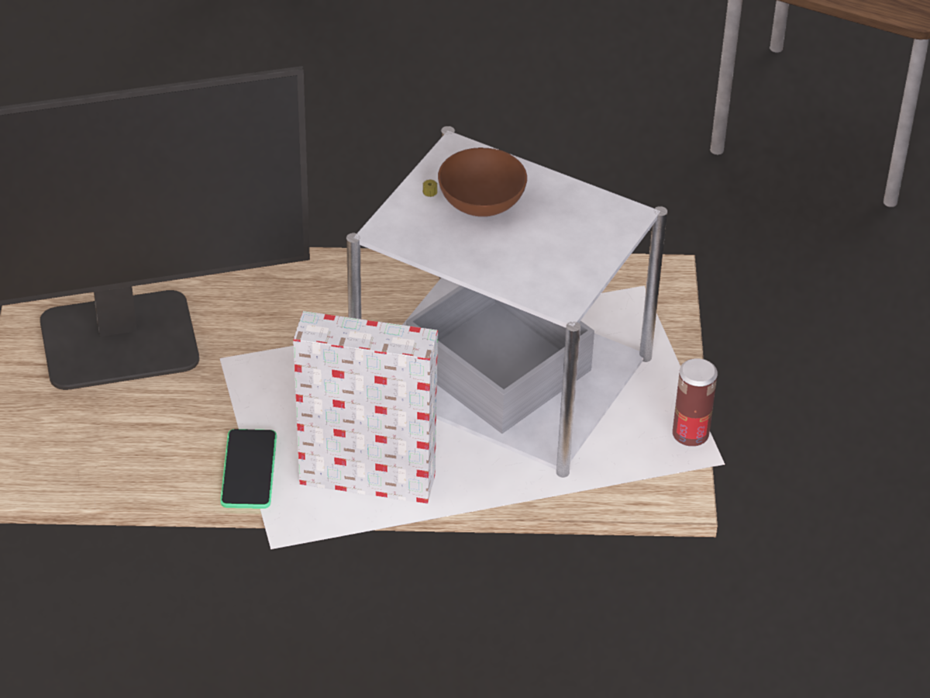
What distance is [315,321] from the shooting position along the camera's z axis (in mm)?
3254

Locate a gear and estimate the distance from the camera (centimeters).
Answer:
(429,188), 342.0 centimeters

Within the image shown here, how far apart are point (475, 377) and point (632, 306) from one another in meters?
0.34

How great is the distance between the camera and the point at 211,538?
14.359 feet

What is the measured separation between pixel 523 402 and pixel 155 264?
567 millimetres

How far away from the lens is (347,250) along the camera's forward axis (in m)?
3.38

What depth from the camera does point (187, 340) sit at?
361.8cm

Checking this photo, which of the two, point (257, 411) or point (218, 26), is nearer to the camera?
point (257, 411)

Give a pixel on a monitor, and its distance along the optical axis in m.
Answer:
(146, 212), 3.457 m

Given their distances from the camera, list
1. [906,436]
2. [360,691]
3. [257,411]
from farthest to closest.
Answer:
[906,436], [360,691], [257,411]

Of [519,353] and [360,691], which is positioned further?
[360,691]

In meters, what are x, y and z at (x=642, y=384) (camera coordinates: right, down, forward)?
(0.259, 0.052, 3.586)

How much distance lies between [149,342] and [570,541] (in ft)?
3.52

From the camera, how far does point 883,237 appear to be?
16.309 feet

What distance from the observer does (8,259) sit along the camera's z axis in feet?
11.35

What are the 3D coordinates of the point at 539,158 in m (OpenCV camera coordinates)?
(0.156, -0.398, 5.122)

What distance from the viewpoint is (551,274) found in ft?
10.91

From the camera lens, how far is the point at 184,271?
11.662 feet

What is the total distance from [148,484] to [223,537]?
95.9 cm
